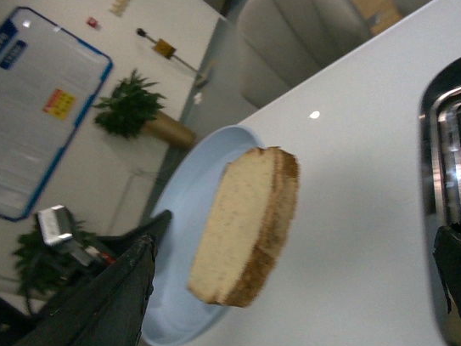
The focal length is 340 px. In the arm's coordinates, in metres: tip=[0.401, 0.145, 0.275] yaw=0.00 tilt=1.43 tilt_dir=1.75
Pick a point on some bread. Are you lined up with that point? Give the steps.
Bread: pixel (244, 226)
Spot straight below the gripper: right of the image
Gap right in the image ≈ -0.066 m
Gap up in the image ≈ 0.057 m
Image right, in the arm's axes = (cos(yaw), sin(yaw)) = (cos(0.00), sin(0.00)) = (1.000, 0.000)
Image up, in the arm's axes = (-sin(yaw), cos(yaw)) = (0.000, 1.000)
Move = gap right × image right + gap up × image up = -0.066 × (1.000, 0.000) + 0.057 × (0.000, 1.000) = (-0.066, 0.057) m
Goal = tip + move = (0.401, 0.145) + (-0.066, 0.057) = (0.335, 0.202) m
Distance to move = √((-0.066)² + 0.057²) = 0.087 m
Lined up (within 0.02 m)? 0.087 ≥ 0.02, so no
